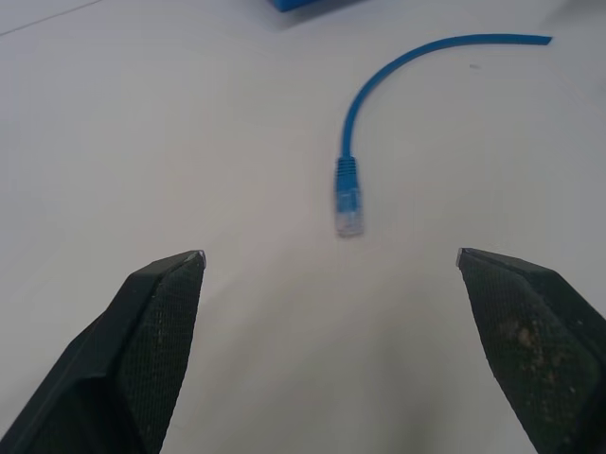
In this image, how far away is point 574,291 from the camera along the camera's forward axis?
0.227 feet

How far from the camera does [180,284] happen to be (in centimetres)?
8.4

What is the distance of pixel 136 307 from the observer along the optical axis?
0.067 meters

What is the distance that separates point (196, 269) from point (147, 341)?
0.109ft

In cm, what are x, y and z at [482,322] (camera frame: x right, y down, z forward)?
(4.4, 2.3, 9.0)

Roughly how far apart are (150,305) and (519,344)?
0.072 metres

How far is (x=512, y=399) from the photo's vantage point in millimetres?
76

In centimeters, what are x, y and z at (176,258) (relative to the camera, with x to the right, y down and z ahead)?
(-3.2, 0.8, 9.3)

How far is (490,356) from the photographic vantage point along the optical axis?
0.086 metres

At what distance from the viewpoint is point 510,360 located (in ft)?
0.251

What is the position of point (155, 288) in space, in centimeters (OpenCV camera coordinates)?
(-2.9, 1.1, 7.2)

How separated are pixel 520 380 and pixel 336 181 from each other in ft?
0.412

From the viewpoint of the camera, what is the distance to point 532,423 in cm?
6.9

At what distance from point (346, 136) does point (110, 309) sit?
6.70 inches

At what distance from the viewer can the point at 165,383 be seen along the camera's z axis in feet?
0.236

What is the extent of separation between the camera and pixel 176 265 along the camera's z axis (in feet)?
0.281

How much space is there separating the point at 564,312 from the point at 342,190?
0.400 ft
